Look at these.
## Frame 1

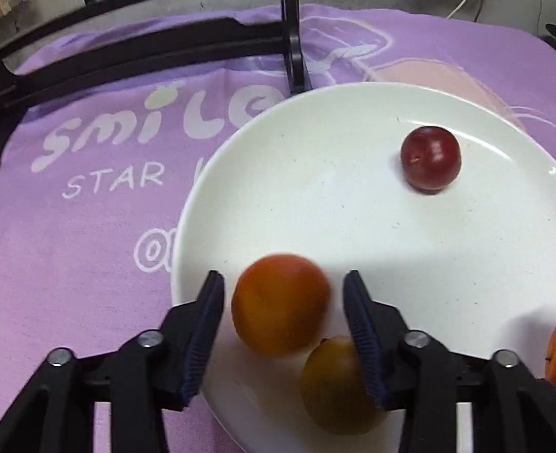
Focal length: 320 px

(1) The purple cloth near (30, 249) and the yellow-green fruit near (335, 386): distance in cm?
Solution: Around 21.6 centimeters.
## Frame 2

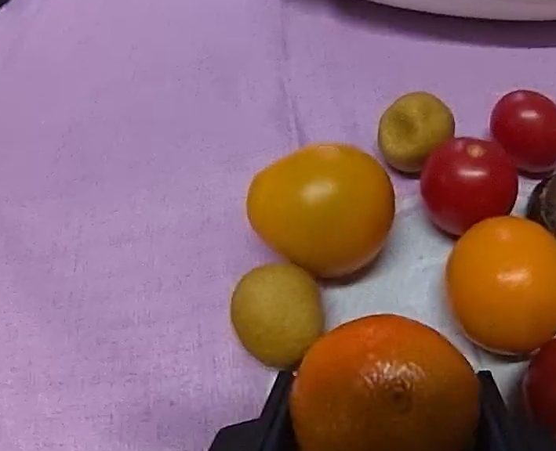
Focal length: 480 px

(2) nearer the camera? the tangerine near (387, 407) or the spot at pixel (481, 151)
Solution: The tangerine near (387, 407).
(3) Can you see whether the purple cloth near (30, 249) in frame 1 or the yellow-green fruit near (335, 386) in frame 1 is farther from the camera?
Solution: The purple cloth.
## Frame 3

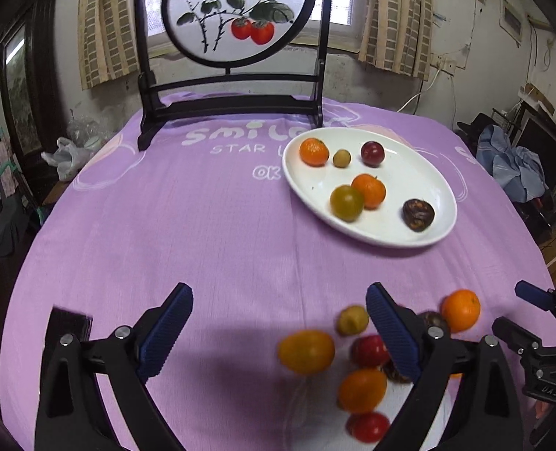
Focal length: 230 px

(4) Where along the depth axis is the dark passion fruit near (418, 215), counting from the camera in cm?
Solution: Around 23.2 centimeters.
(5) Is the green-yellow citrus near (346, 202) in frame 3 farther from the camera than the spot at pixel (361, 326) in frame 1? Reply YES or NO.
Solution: YES.
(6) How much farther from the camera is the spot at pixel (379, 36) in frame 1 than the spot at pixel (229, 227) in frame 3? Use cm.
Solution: 3.9 centimeters.
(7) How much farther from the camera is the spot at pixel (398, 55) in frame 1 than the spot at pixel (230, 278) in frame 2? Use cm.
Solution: 10.8 centimeters.
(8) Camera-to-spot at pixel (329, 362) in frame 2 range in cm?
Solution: Around 9.6 centimeters.
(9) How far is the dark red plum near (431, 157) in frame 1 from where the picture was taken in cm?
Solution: Around 16.1 centimeters.
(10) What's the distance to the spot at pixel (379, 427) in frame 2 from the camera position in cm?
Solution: Around 8.6 centimeters.
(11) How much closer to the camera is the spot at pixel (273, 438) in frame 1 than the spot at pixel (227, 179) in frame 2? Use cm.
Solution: 7.3 centimeters.
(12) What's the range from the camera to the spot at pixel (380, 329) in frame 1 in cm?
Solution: Around 8.5 centimeters.
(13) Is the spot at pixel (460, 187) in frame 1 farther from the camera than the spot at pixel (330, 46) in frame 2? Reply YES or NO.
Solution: NO.
